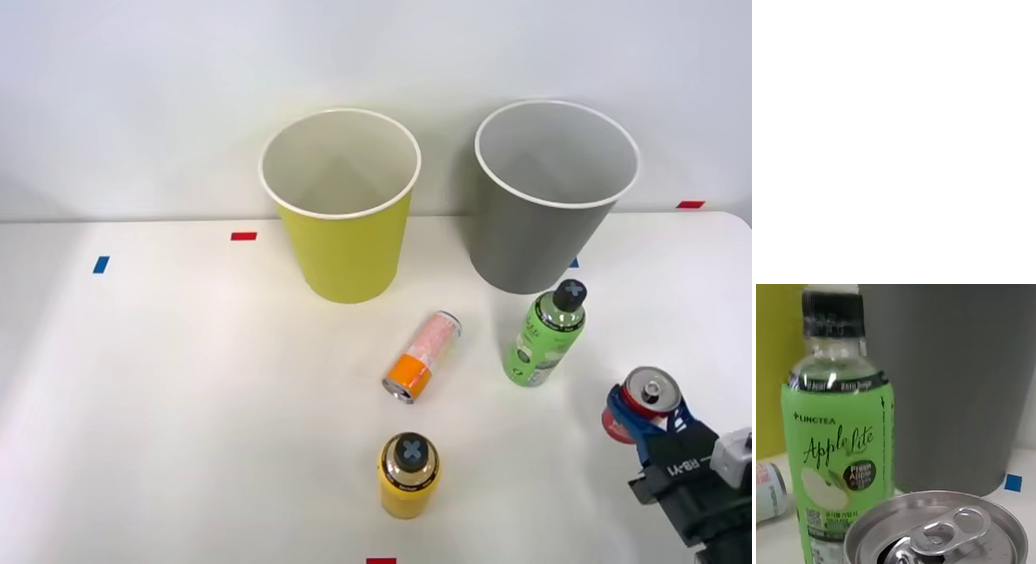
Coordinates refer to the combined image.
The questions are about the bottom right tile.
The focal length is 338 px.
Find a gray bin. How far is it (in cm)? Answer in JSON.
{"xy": [963, 375], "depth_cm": 29.2}
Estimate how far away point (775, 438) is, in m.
0.426
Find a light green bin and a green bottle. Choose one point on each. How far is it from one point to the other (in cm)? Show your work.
Light green bin: pixel (762, 348), depth ≈ 37.1 cm
Green bottle: pixel (839, 469), depth ≈ 18.0 cm
Difference in the image plane ≈ 18.9 cm
Depth difference = 37.1 - 18.0 = 19.1 cm
Straight-line distance = √(difference in the image plane² + depth difference²) = √(18.9² + 19.1²) = 26.9 cm
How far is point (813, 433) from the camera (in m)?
0.170
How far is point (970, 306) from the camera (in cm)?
26.0
